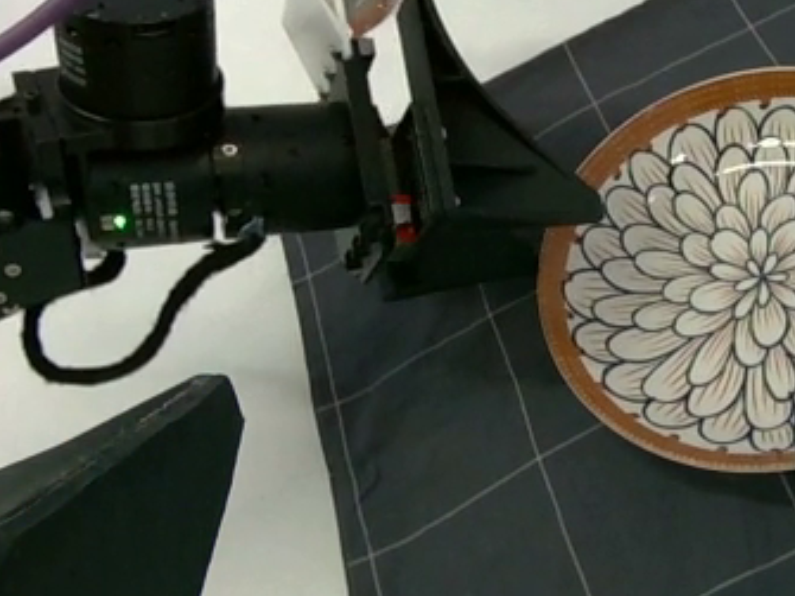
Looking at the image, how far left or right of the fingertips is the plate near <770, 262>?
Right 4.7 in.
How far would my fingertips travel in a straight line to get to the cloth near <544, 571>?
Roughly 11.2 in.
How far must you still advance to be level with the plate near <770, 262>?
Roughly 8.1 in.
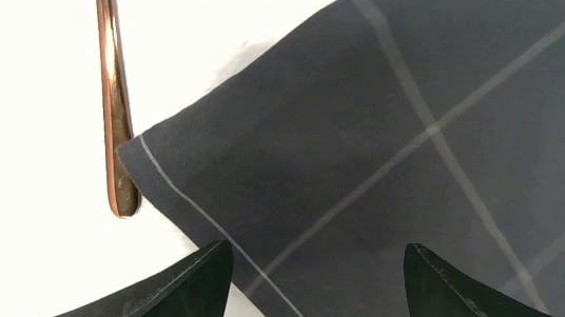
Looking at the image, how far left or right of the fingertips is the cloth near <475, 134>?
Right 2.5 in.
How far would my fingertips travel in a straight line to get to the copper utensil handle near <110, 81>?
Roughly 3.7 in.
How far must you still advance to be level with the cloth near <475, 134>?
Roughly 1.9 in.
